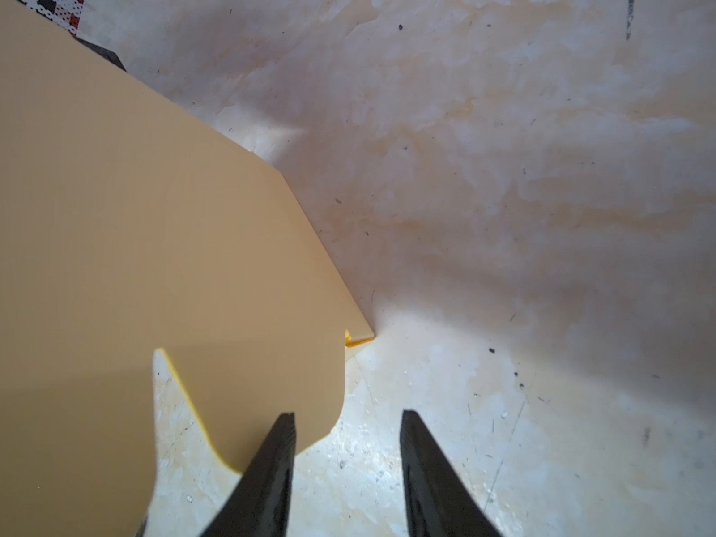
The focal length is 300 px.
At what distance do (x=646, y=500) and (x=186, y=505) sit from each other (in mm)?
314

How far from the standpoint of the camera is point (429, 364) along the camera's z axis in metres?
0.181

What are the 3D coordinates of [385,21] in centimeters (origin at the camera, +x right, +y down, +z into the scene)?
(1.9, -16.9, 21.8)

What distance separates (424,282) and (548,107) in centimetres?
11.1

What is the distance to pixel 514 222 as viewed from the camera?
0.168m

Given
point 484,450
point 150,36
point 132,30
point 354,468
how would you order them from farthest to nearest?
point 132,30
point 150,36
point 354,468
point 484,450

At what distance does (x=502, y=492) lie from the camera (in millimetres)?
159

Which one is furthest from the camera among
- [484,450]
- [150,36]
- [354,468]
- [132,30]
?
[132,30]

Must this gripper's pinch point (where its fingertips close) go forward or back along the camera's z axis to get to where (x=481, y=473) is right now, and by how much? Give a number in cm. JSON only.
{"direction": "forward", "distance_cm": 6.8}

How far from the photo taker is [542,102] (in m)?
0.168

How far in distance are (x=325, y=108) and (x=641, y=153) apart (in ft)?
0.636

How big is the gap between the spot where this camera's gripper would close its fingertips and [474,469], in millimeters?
110

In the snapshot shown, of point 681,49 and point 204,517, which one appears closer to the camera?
point 681,49

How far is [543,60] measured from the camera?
0.170 meters

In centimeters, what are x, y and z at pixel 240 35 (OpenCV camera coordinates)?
(-11.8, -21.9, 29.2)

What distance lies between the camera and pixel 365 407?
0.195 m

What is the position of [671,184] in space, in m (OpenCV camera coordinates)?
(0.141, -0.036, 0.142)

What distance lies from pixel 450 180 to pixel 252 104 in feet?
0.658

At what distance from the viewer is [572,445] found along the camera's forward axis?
5.85 inches

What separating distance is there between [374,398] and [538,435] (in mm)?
87

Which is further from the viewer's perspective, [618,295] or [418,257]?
[418,257]

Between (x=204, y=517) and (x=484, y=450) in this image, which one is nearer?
(x=484, y=450)

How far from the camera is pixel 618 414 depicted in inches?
5.62

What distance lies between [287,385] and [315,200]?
0.143m

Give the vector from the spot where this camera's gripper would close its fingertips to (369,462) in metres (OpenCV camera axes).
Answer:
(0.012, 0.064, 0.096)

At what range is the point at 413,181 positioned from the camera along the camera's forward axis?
0.196 m

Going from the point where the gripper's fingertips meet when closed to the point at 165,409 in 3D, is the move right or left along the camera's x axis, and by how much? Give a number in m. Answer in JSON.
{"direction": "left", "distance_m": 0.181}
